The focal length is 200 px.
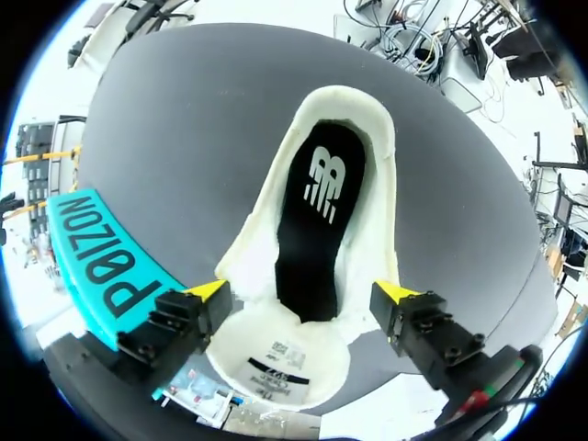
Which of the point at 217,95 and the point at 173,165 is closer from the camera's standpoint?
the point at 217,95

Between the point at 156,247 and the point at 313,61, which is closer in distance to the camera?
the point at 313,61

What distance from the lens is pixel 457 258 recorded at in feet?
0.61

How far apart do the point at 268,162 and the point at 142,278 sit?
0.829 feet

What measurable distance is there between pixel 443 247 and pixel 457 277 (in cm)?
6.1

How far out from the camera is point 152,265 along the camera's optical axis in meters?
0.24

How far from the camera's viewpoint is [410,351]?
0.174 feet

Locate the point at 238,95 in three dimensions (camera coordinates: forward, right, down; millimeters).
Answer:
(185, -69, -141)

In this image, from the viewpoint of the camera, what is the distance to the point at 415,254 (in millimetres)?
193

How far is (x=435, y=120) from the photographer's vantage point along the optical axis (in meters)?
0.16

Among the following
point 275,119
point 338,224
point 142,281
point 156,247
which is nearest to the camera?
point 338,224

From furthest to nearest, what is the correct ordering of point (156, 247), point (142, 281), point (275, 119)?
point (156, 247) → point (142, 281) → point (275, 119)

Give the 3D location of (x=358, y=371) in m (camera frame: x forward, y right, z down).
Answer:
(0.244, 0.106, 0.270)

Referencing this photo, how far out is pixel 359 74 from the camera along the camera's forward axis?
0.533ft

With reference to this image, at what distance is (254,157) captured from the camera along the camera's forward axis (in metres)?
0.20

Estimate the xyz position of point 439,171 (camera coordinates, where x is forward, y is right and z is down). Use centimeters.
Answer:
(17.0, 15.9, -5.1)

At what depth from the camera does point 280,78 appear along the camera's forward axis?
0.18 metres

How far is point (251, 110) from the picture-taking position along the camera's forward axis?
0.19 m

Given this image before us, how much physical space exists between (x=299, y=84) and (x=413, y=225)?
0.20m

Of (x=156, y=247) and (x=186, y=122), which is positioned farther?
(x=156, y=247)

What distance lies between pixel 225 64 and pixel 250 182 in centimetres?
16.4

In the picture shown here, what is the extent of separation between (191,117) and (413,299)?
0.922ft

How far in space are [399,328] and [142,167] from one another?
351 millimetres
